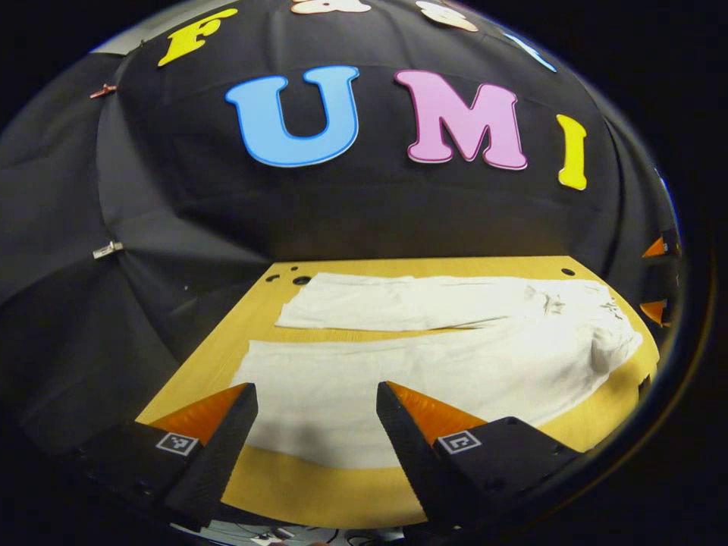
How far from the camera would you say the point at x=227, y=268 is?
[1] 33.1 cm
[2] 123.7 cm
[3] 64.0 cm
3
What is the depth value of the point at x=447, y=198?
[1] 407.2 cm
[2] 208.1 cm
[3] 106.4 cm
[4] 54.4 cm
4
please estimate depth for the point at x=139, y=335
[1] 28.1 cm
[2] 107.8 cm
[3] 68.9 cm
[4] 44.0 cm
4
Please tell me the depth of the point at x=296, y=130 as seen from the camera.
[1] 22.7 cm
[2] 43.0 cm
2
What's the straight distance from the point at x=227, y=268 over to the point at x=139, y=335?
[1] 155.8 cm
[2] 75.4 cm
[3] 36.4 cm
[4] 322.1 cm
3
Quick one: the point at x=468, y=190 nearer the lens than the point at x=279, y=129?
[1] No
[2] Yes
1
